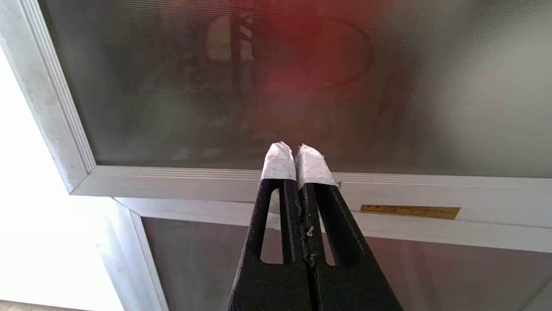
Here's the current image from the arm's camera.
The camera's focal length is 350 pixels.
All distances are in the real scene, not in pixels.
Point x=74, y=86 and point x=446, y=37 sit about 0.280 meters from each other.
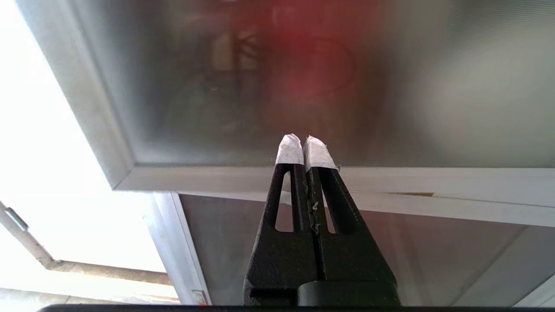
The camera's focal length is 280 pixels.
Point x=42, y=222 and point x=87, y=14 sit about 0.926 meters from each other.
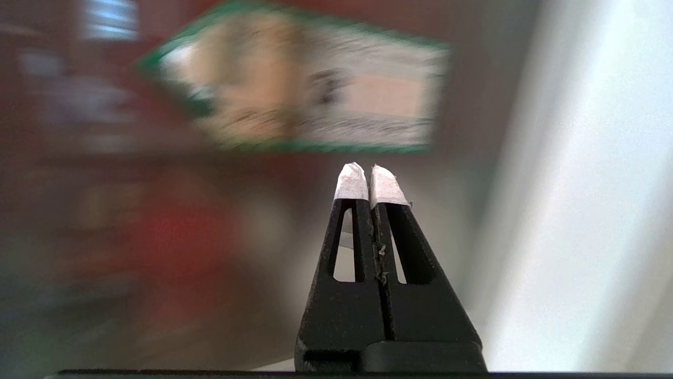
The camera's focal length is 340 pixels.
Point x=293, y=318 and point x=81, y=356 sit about 0.204 meters from each other.
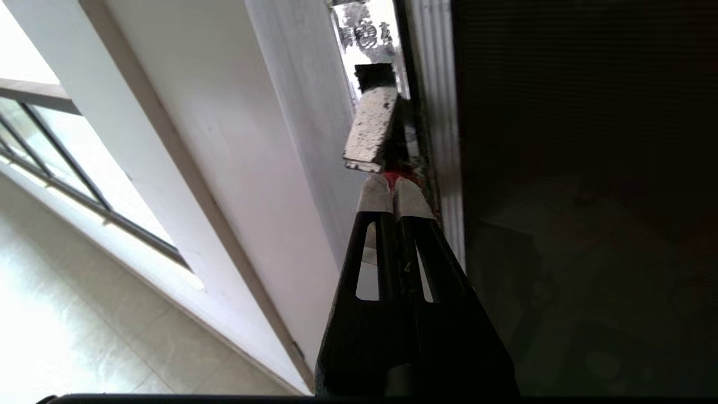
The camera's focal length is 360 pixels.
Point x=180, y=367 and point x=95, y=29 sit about 1.649 meters from each other.
